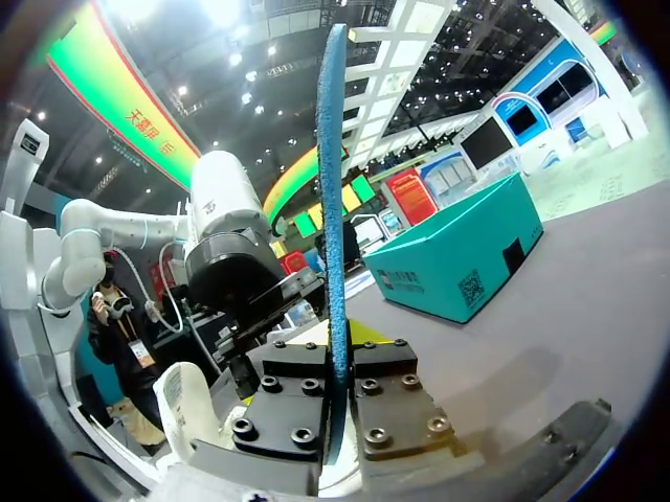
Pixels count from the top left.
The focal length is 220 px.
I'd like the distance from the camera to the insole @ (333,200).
Maybe 7.8 centimetres.
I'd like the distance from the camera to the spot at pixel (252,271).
Maybe 17.5 centimetres.
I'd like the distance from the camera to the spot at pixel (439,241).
Maybe 27.5 centimetres.
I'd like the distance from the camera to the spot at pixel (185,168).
Maybe 510.6 centimetres.
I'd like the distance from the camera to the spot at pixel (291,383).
Maybe 6.0 centimetres.
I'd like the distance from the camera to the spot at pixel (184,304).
Maybe 167.3 centimetres.
